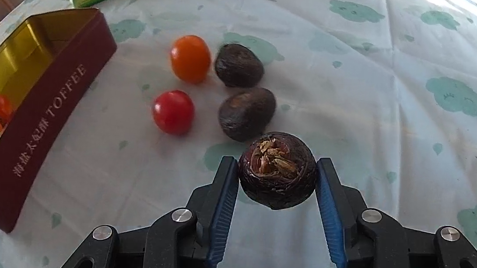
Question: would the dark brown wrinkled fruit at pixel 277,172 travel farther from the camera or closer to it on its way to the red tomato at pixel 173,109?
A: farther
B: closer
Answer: A: farther

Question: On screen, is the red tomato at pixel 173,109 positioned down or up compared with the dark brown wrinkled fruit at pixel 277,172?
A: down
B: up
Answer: B: up

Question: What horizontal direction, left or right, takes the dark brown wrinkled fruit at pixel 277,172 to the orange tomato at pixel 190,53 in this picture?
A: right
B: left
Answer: B: left

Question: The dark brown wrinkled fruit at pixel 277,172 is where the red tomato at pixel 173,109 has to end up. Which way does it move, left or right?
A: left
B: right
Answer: B: right

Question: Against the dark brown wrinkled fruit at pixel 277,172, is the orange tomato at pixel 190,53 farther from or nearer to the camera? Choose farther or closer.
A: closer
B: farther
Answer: B: farther

